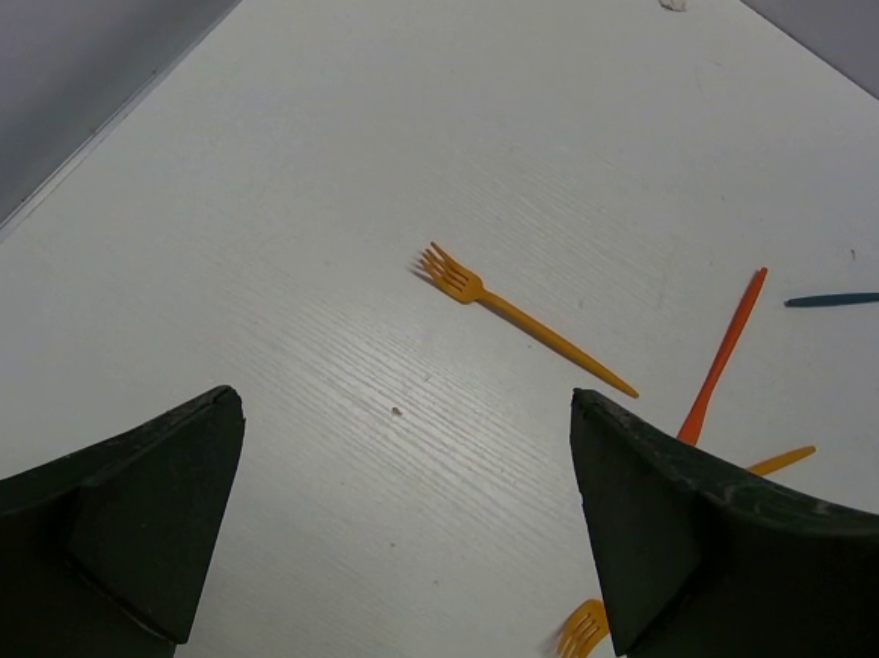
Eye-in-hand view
1. Side of the red-orange knife at (724,352) with respect to the end effector: left or right?
right
2. Still short of the red-orange knife at (724,352) after the jaws advance 14 inches straight ahead? Write 1 for yes and 0 for no.
0
3. Is the orange fork at (520,319) rightward of where the gripper currently is? Write 1 for yes and 0 for no.
1
4. What's the approach-axis offset to the orange fork at (520,319) from the fingertips in inches? A rough figure will do. Leave out the unit.
7
